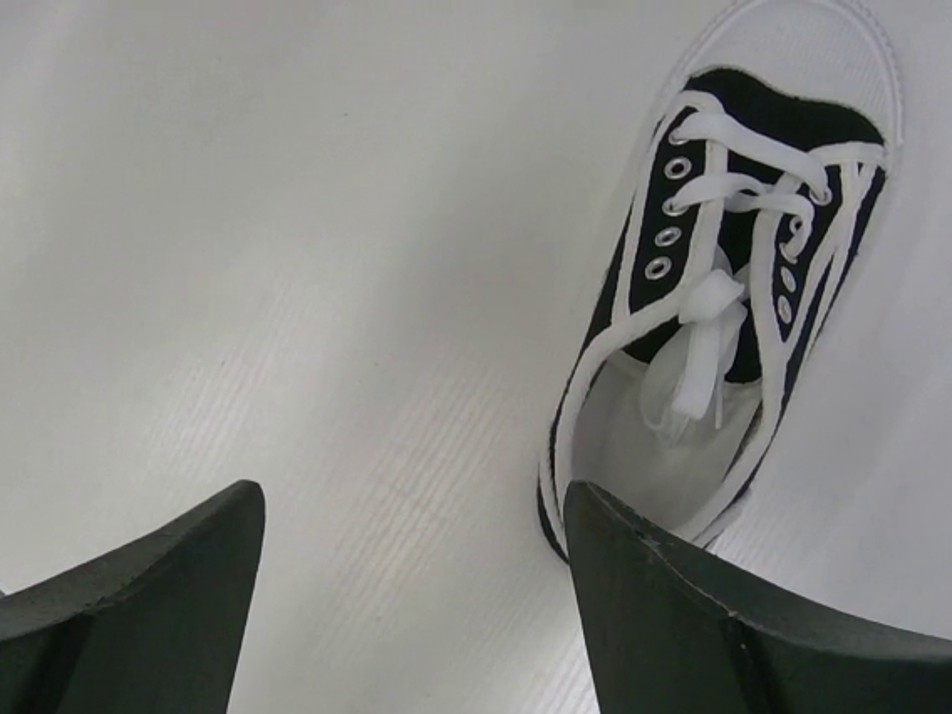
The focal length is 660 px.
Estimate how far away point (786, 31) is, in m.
0.24
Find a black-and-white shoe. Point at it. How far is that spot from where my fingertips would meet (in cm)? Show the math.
Where the fingertips would meet: pixel (412, 497), depth ≈ 14.9 cm
Black-and-white shoe: pixel (761, 163), depth ≈ 22.4 cm
Ahead = object depth - fingertip depth = 22.4 - 14.9 = 7.5 cm
Right of the fingertips ≈ 11.8 cm
Down from the fingertips ≈ -10.4 cm
Distance = sqrt(ahead^2 + right^2 + down^2) = sqrt(7.5^2 + 11.8^2 + (-10.4)^2) = 17.4 cm
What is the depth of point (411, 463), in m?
0.31
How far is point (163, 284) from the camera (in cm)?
34.9
